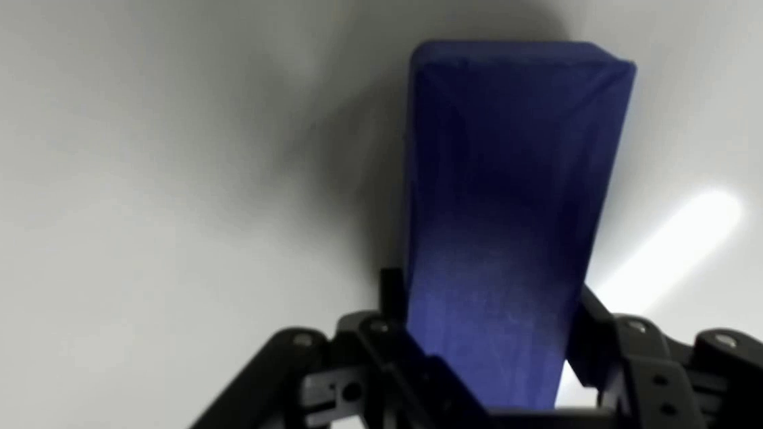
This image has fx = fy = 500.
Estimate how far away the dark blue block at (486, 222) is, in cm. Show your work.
Actual span ≈ 5.0 cm
Endpoints: (410, 220), (596, 227)
Span in the image = √((596 − 410)² + (227 − 220)²) = 186 px
Distance from the camera = focal length × actual span / span in the image = 500 × 5.0 / 186 = 13.4 cm
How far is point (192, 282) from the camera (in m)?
0.18
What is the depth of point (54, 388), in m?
0.20
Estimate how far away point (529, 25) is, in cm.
14.4
